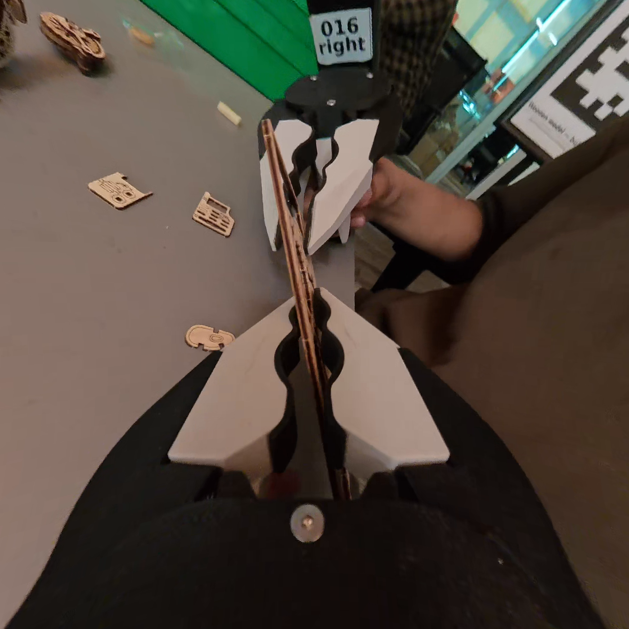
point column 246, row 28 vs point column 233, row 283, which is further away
Point column 246, row 28, by depth.
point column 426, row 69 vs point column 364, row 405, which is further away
Point column 426, row 69, by depth.
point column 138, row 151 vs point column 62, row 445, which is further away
Point column 138, row 151, by depth.
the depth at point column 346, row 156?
170 millimeters.
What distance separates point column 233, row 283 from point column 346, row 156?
Just about 108 millimeters.
